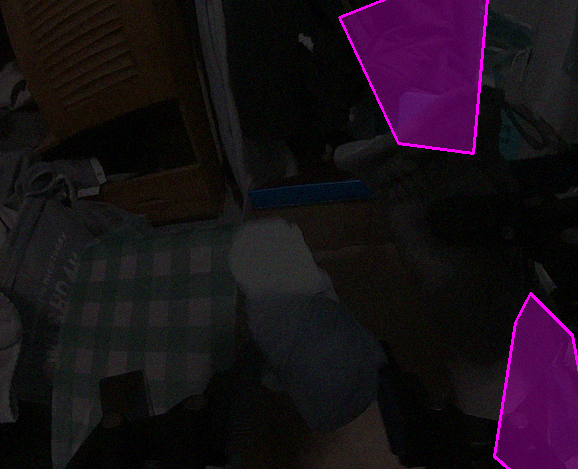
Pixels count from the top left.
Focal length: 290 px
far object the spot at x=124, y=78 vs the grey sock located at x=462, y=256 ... the spot at x=124, y=78
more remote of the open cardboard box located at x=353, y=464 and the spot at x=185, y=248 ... the spot at x=185, y=248
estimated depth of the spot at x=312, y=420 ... 8.7 centimetres
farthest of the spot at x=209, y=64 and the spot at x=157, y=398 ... the spot at x=209, y=64
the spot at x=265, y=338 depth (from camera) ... 9.9 centimetres
